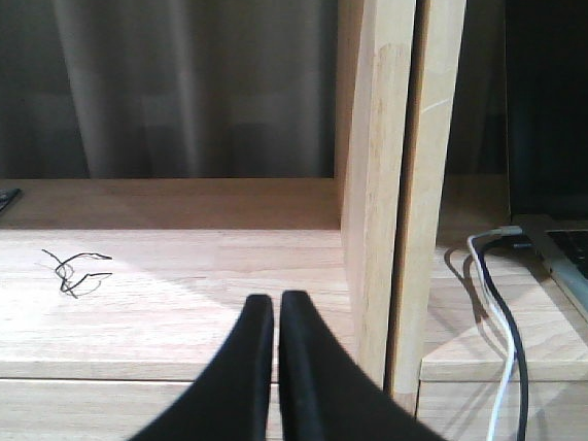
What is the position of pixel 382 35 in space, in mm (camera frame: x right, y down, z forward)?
(42, -87, 239)

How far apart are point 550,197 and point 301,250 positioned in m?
0.24

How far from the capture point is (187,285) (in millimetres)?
407

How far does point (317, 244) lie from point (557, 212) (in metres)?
0.22

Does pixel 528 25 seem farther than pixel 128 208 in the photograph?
No

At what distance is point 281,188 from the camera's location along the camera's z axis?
57.5 centimetres

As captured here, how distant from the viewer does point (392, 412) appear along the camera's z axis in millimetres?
72

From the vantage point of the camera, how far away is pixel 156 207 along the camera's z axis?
0.53 m

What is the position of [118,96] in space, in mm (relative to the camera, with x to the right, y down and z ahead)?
(-220, -156, 630)

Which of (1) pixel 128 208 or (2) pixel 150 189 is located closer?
(1) pixel 128 208

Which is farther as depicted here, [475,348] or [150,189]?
[150,189]

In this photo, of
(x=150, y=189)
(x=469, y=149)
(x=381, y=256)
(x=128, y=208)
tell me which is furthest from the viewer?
(x=469, y=149)

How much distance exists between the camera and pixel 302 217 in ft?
1.66

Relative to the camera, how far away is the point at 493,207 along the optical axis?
1.725ft

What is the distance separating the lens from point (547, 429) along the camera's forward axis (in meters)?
0.36

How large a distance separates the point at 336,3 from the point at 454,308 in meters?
0.36

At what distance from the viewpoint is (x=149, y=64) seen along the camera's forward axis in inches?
24.11

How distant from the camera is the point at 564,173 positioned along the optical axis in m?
0.48

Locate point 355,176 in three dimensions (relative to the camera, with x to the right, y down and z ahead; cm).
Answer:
(4.0, -2.9, 33.3)

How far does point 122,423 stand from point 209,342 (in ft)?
0.29

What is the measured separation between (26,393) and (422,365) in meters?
0.27

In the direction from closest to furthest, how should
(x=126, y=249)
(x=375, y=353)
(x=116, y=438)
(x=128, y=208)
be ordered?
(x=375, y=353)
(x=116, y=438)
(x=126, y=249)
(x=128, y=208)

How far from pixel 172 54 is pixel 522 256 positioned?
444 mm
